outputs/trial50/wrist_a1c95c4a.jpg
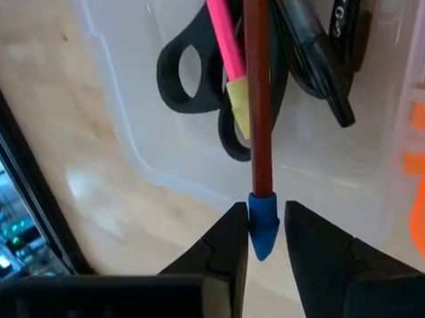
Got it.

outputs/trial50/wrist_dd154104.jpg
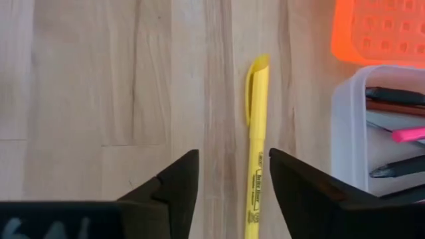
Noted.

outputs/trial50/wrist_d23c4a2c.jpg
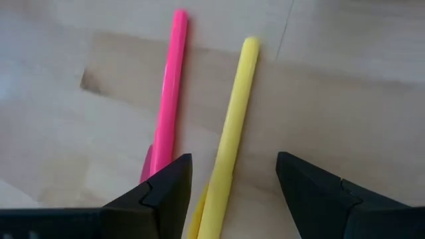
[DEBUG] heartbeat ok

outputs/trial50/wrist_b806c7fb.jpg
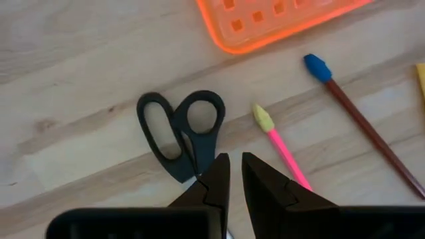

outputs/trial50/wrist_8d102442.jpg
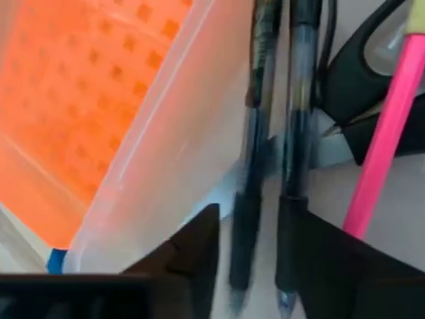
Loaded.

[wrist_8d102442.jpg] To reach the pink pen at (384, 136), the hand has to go right.
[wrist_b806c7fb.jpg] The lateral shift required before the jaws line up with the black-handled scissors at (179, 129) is 3.9 cm to the left.
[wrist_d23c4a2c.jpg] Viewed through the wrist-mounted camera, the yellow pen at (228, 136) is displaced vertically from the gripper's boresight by 1.1 cm up.
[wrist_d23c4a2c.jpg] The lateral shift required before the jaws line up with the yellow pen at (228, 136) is 0.3 cm to the left.
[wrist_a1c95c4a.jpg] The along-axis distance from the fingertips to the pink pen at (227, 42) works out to 1.1 cm.
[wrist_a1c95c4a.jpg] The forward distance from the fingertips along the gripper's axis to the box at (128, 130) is 10.9 cm.
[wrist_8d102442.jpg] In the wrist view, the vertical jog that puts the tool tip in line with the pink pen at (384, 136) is 3.5 cm up.
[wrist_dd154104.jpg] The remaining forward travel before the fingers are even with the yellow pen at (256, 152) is 3.2 cm.
